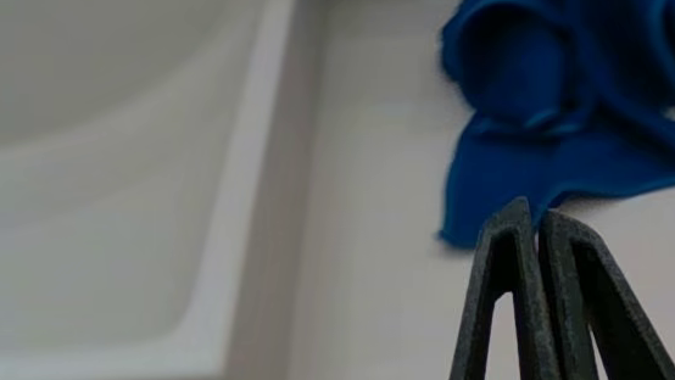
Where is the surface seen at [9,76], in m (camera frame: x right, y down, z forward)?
(-0.194, -0.067, 0.528)

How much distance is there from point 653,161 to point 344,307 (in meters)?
0.15

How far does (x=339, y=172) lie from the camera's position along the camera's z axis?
386 millimetres

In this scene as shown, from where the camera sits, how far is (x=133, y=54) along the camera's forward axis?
1.663 ft

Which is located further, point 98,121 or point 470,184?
point 98,121

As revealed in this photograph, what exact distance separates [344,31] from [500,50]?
0.15 m

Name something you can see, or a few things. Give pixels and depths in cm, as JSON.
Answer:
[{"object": "towel", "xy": [581, 66], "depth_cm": 35.2}]

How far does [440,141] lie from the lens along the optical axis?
38.9 cm

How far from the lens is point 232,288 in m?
0.26

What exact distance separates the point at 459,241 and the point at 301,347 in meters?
0.08

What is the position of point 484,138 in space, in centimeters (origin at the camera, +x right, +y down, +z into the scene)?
(7.1, -2.5, 37.6)

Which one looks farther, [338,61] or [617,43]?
[338,61]

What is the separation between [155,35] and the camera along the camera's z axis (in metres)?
0.50

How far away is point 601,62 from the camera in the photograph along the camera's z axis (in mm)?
351

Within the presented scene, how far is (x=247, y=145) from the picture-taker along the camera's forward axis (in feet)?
1.04

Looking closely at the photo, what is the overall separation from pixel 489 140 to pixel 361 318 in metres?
0.12

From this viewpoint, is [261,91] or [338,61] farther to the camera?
[338,61]

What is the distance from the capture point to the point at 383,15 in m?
0.50
